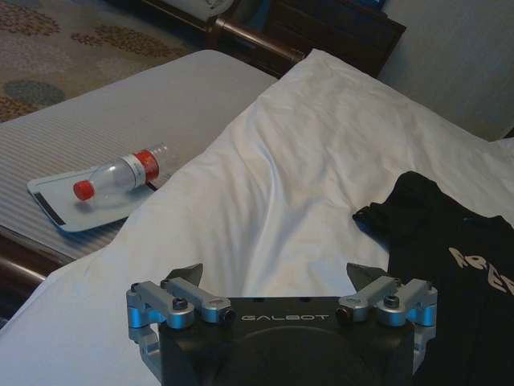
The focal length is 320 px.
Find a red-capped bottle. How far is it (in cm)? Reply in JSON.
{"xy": [120, 174], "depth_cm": 56.7}
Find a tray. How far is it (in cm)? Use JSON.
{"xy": [57, 211], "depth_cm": 50.6}
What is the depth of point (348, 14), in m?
2.657
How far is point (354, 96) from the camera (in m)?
1.128
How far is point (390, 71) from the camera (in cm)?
322.0
